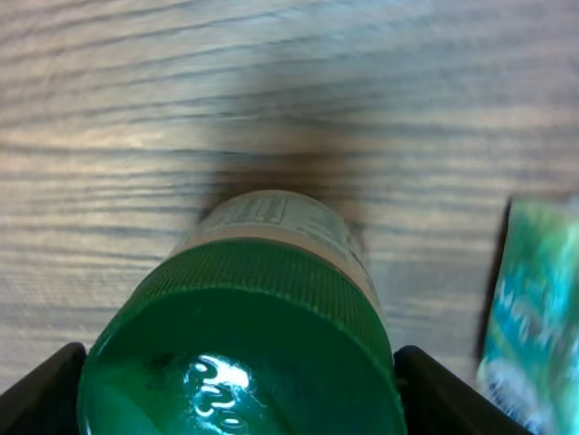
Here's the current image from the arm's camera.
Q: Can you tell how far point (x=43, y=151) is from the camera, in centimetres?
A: Roughly 15.7 cm from the viewpoint.
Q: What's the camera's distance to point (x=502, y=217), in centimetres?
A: The camera is 15.6 cm from point (x=502, y=217).
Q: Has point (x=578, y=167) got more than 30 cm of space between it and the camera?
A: No
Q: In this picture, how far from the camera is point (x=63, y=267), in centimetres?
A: About 16.9 cm.
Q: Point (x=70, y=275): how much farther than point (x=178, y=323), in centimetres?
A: By about 9.1 cm.
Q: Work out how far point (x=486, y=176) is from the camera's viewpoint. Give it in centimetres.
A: It's about 15.3 cm away.
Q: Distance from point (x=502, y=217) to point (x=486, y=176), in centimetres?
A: Estimated: 1.6 cm.
